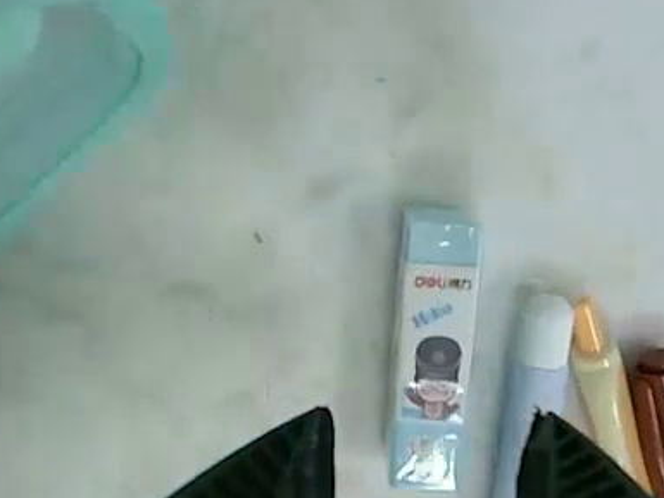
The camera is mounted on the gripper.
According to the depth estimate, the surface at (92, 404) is 7.3 inches from the camera.
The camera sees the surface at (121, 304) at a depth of 7.1 inches.
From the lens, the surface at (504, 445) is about 7.3 inches away.
